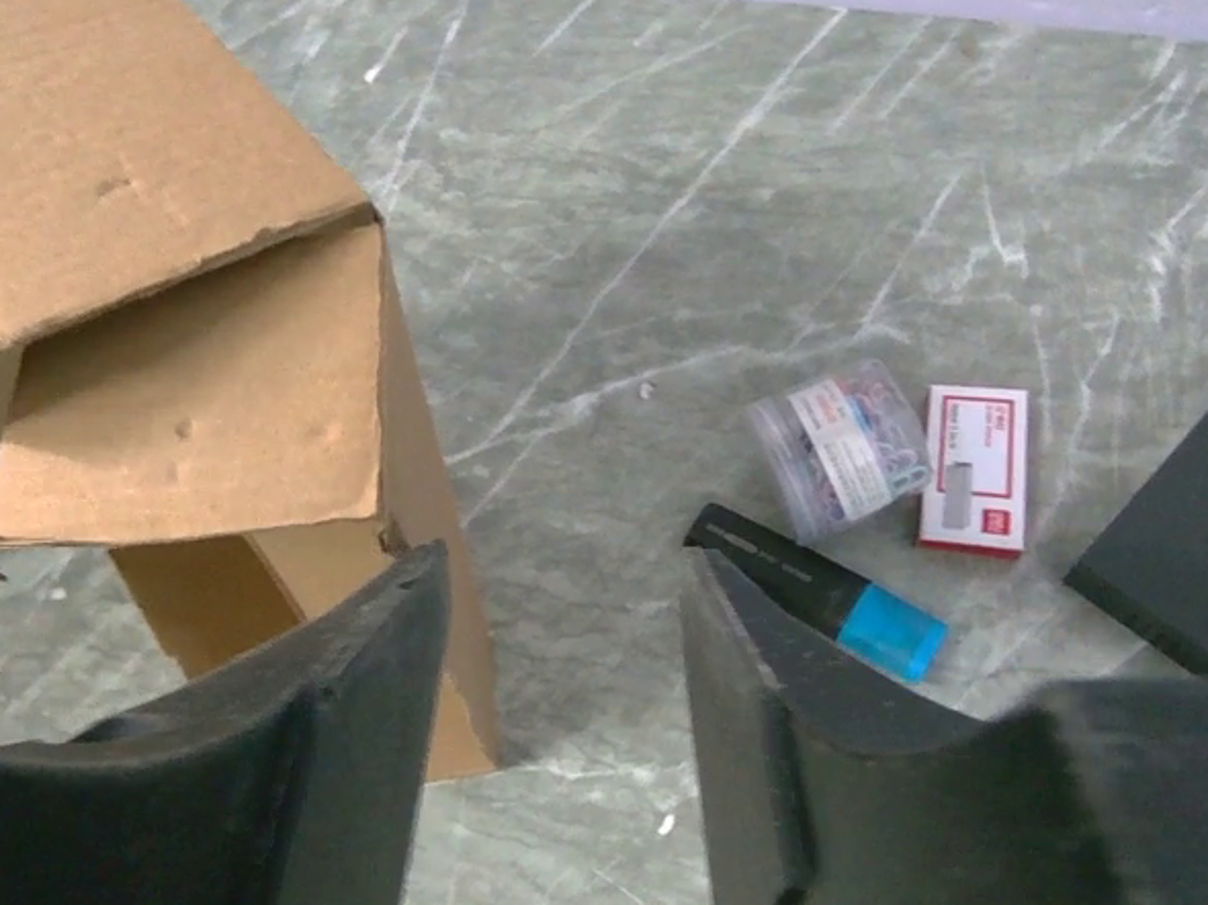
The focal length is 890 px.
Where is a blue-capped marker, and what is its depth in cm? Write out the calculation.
Location: (887, 633)
Edges: (694, 521), (932, 658)
Apparent size = √((932 − 694)² + (658 − 521)²) = 275 px
Real size ≈ 10.4 cm
Distance from the camera = focal length × real size / apparent size = 890 × 10.4 / 275 = 33.7 cm
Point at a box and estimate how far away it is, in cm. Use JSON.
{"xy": [977, 418], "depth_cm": 35.6}
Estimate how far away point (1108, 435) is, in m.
0.35
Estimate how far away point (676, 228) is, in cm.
45.2
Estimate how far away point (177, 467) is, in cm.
13.0
